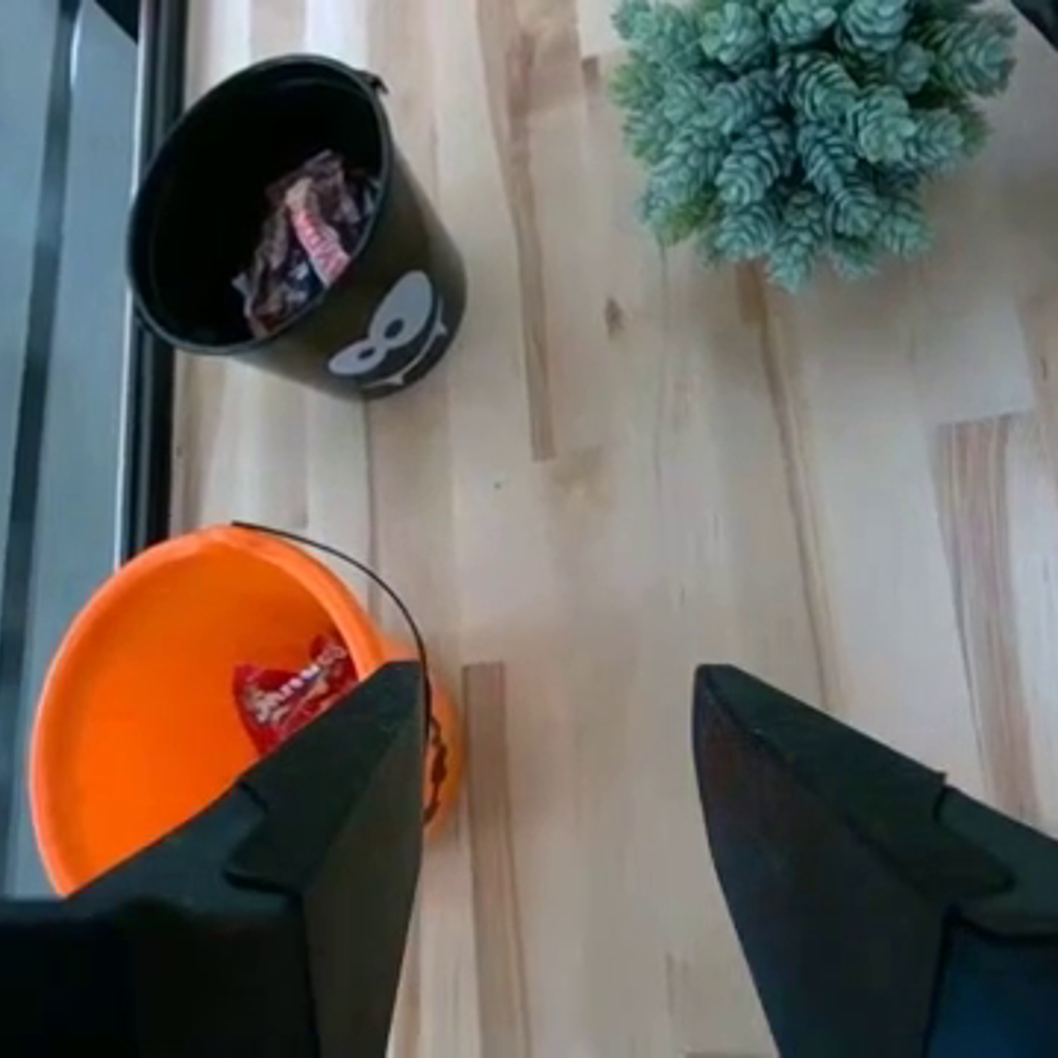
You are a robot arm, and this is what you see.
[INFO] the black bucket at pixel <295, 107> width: 15.8 cm.
